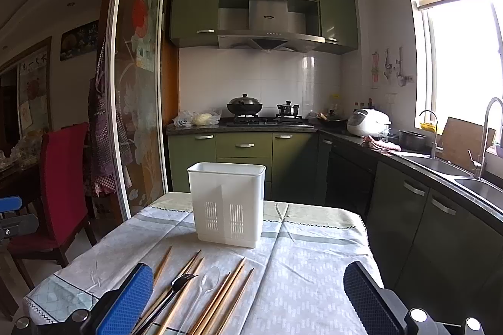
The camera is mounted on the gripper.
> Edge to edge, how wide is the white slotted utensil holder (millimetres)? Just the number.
140
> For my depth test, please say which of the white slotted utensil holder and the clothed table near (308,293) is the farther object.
white slotted utensil holder
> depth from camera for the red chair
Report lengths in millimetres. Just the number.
907
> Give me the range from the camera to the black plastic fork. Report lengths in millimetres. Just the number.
328
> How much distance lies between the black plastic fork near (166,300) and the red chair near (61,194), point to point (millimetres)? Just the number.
1007
